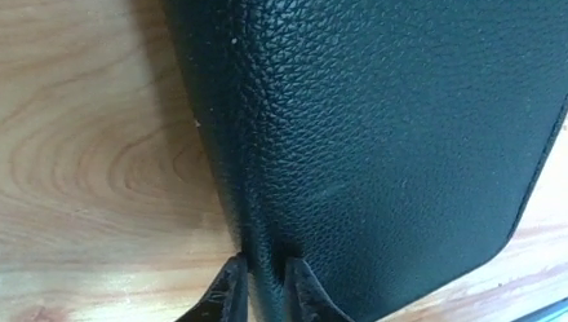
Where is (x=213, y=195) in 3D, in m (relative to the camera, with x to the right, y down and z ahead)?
(-0.019, 0.010, 0.151)

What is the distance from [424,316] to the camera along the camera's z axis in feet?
1.136

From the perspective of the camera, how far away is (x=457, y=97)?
0.154 m

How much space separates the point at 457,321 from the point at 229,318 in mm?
347

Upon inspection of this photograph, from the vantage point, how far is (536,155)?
0.694 feet

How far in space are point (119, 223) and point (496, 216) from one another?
15.7cm

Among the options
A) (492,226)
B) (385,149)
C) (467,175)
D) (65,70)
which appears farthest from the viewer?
(492,226)

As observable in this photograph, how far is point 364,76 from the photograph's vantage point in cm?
12.8

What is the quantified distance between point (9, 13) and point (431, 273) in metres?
0.182

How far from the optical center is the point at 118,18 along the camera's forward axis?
0.341 feet

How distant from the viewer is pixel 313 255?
0.512ft

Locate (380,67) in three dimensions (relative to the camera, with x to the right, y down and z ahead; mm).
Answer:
(22, -21, 129)

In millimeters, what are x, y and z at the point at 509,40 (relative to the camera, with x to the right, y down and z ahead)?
(60, -32, 154)

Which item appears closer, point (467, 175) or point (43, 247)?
point (43, 247)

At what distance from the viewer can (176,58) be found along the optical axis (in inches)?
4.60

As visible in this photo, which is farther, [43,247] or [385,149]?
[385,149]

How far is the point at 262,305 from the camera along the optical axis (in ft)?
0.524

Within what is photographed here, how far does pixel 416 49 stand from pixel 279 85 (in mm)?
38

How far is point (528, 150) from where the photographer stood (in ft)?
0.669

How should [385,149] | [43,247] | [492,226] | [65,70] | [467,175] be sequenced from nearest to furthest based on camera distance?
[65,70]
[43,247]
[385,149]
[467,175]
[492,226]

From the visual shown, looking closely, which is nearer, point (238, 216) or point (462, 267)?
point (238, 216)

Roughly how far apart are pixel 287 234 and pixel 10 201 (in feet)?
0.217

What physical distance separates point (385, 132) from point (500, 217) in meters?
0.112
